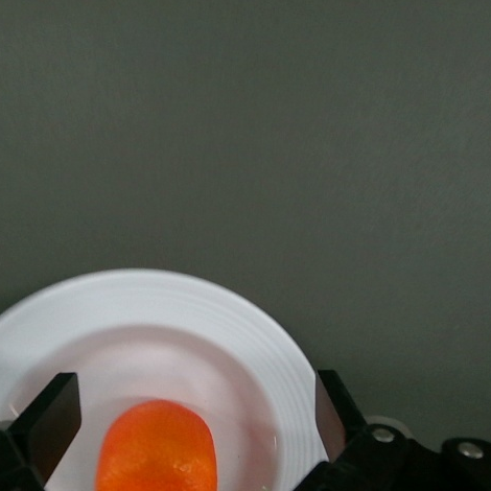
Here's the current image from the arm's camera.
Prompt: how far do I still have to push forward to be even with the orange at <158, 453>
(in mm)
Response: Looks like 28 mm.

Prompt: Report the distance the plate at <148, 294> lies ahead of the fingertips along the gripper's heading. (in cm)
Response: That'd be 5.9 cm.

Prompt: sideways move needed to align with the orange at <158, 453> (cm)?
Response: It comes to 2.2 cm left.

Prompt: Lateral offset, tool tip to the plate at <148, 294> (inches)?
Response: My estimate is 1.2 in left.

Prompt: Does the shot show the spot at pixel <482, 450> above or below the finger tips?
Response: In the shot, the spot at pixel <482, 450> is below the finger tips.

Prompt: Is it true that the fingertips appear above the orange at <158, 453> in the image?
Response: Yes.

